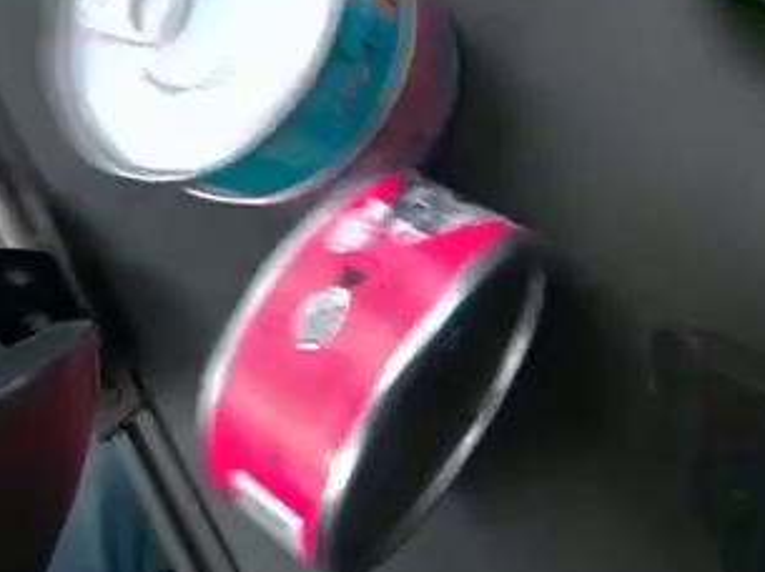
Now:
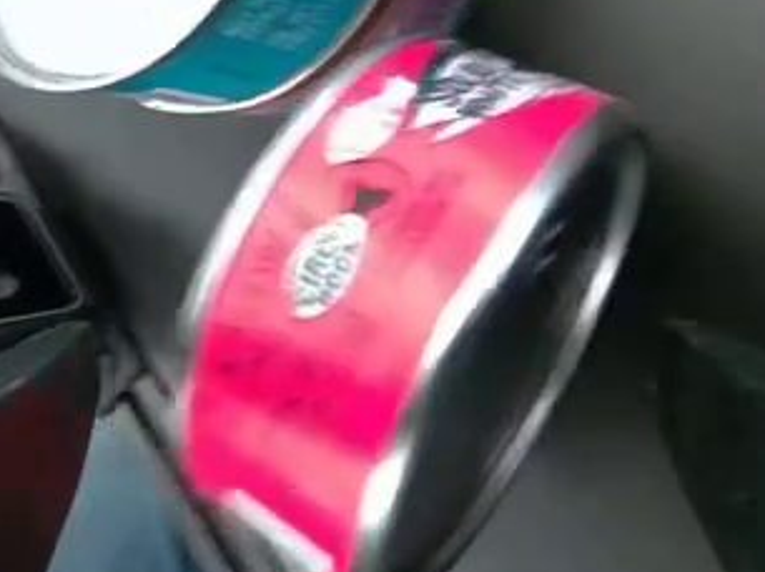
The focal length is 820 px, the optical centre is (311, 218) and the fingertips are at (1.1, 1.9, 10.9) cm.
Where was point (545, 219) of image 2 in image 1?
[461, 305]
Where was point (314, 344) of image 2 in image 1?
[307, 371]
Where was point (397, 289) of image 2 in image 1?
[364, 340]
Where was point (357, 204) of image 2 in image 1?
[344, 281]
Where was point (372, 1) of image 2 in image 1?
[368, 139]
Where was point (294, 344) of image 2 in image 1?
[293, 370]
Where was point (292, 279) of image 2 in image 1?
[297, 326]
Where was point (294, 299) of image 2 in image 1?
[298, 339]
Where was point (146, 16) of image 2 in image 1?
[207, 134]
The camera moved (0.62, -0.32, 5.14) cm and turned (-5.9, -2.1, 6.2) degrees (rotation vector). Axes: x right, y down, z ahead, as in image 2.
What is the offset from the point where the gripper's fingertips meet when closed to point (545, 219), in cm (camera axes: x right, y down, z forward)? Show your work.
Match in image 1: (461, 305)
Lens distortion: small
With the camera's turn undone = (461, 305) rotated by (5.9, 2.1, -6.2) degrees = (495, 202)
Parallax in x = 495 - 545 = -50 px
Pixels from centre = 495 - 311 = 184 px
Depth = (focal length * move right - pixels from centre * move ahead) / parallax = (820 * 0.62 - 184 * 5.14) / (-50) = (508.4 - 945.76) / (-50) = -437.36 / (-50) = 8.7 cm
Right of the camera = (x - centre x) * depth / focal length = (545 - 311) * 8.7 / 820 = 2.5 cm
Down from the camera = (y - centre y) * depth / focal length = (219 - 218) * 8.7 / 820 = 0.0 cm
From the fingertips = (right, down, depth) - fingertips = (2.5, 0.0, 8.7) - (1.1, 1.9, 10.9) = (1.4, -1.9, -2.2) cm
Would the fingertips close on that exact spot? no
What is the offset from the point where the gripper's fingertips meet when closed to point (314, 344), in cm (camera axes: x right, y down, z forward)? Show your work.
Match in image 1: (307, 371)
Lens distortion: small
With the camera's turn undone = (307, 371) rotated by (5.9, 2.1, -6.2) degrees = (349, 283)
Parallax in y = 283 - 344 = -61 px
Pixels from centre = 283 - 218 = 65 px
Depth = (focal length * move down - pixels from centre * move ahead) / parallax = (820 * (-0.32) - 65 * 5.14) / (-61) = (-262.4 - 334.1) / (-61) = -596.5 / (-61) = 9.8 cm
Right of the camera = (x - centre x) * depth / focal length = (314 - 311) * 9.8 / 820 = 0.0 cm
Down from the camera = (y - centre y) * depth / focal length = (344 - 218) * 9.8 / 820 = 1.5 cm
From the fingertips = (right, down, depth) - fingertips = (0.0, 1.5, 9.8) - (1.1, 1.9, 10.9) = (-1.1, -0.4, -1.1) cm
Would the fingertips close on that exact spot? yes
